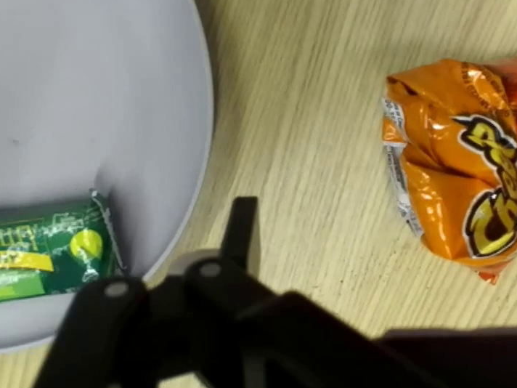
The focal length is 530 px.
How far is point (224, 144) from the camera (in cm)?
26.1
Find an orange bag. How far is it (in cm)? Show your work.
Pixel: (473, 123)
Opposite edges: (442, 256), (484, 65)
Size in the image = √((484 − 442)² + (256 − 65)²) = 196 px
Physical size ≈ 7.7 cm
Distance = focal length × physical size ÷ size in the image = 530 × 7.7 ÷ 196 = 20.8 cm
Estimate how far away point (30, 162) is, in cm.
25.7
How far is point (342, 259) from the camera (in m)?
0.280
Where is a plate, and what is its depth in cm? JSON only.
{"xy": [25, 96], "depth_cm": 24.8}
